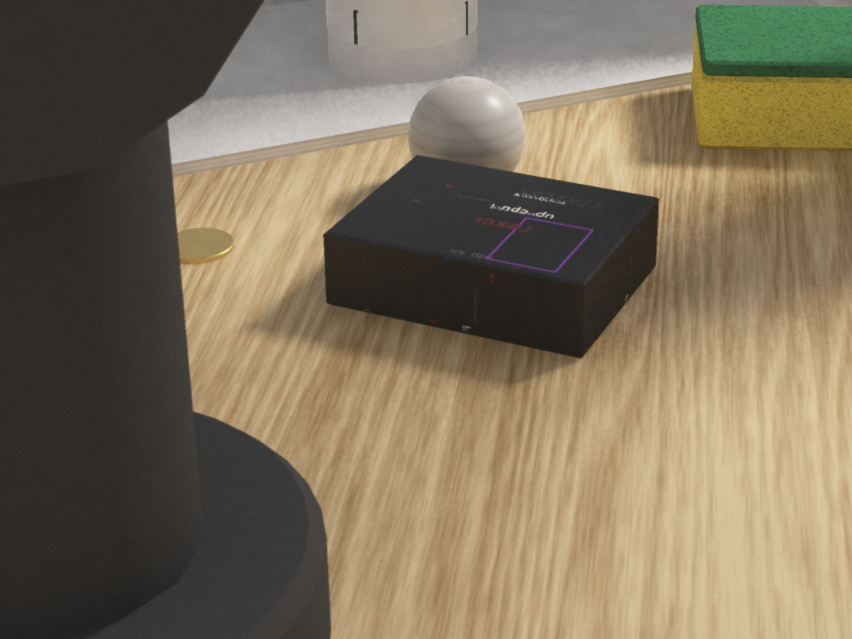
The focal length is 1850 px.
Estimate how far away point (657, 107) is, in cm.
75.0
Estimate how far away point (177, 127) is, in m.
0.725
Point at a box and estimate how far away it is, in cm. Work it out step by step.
Location: (493, 254)
Opposite edges: (332, 227), (643, 282)
Size in pixels = sqrt((643 - 332)^2 + (282 - 227)^2) = 316 px
Actual size ≈ 10.4 cm
Distance = focal length * actual size / size in pixels = 1850 * 10.4 / 316 = 60.9 cm
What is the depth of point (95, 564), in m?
0.394
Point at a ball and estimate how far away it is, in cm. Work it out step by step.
Location: (469, 124)
Opposite edges: (413, 113), (524, 128)
Size in pixels = sqrt((524 - 413)^2 + (128 - 113)^2) = 112 px
Actual size ≈ 4.0 cm
Distance = focal length * actual size / size in pixels = 1850 * 4.0 / 112 = 66.1 cm
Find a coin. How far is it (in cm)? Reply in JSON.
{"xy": [204, 245], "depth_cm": 64.0}
